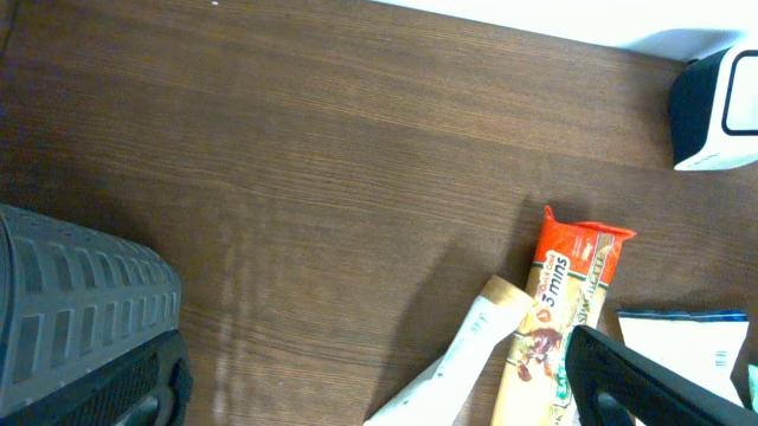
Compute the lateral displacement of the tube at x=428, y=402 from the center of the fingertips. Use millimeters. Lining my fingers up with the tube at x=428, y=402 takes a sideways move of 47 millimeters right.
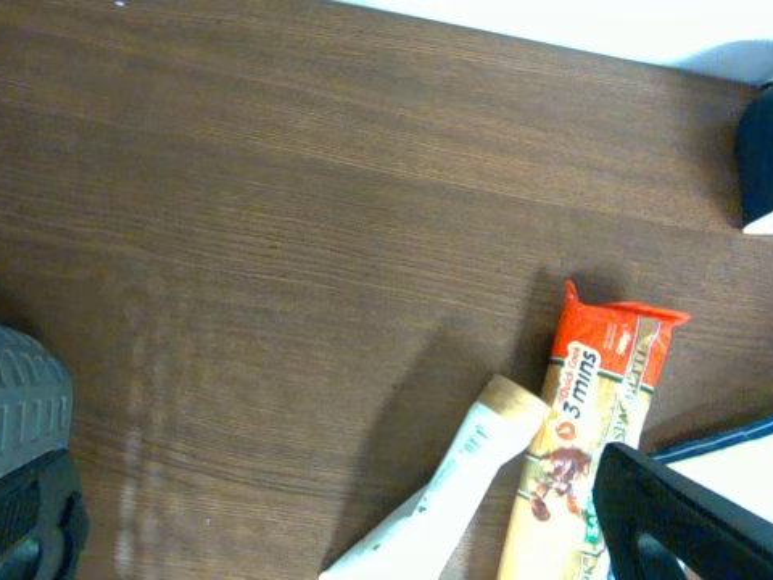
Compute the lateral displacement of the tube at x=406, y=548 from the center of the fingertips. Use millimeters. Lining my fingers up with the tube at x=406, y=548 takes a sideways move of 47 millimeters right.
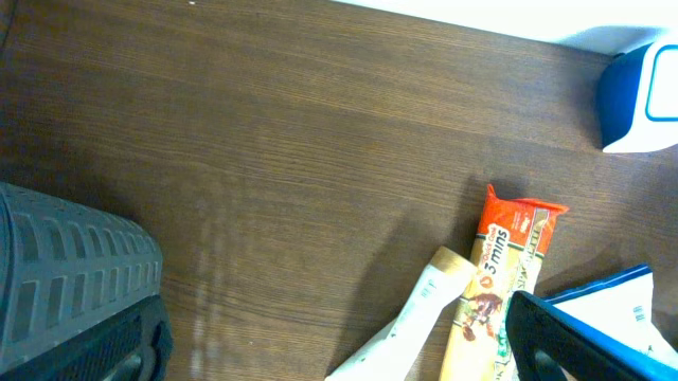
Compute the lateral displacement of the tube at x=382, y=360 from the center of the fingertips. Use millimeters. Lining my fingers up with the tube at x=382, y=360 takes a sideways move of 47 millimeters right.
